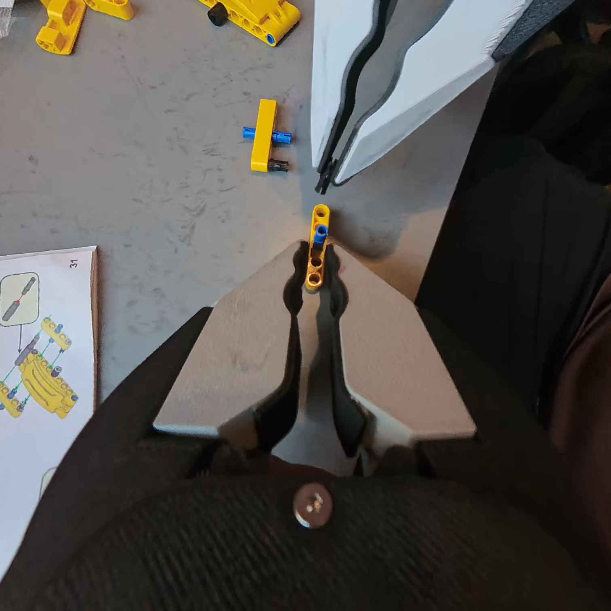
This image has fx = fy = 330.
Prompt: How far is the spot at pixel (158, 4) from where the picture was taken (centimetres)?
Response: About 16.9cm.

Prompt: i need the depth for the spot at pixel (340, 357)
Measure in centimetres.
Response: About 8.1cm.

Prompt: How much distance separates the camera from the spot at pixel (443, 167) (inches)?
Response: About 6.4in.

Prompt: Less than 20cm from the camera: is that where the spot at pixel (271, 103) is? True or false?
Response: True.

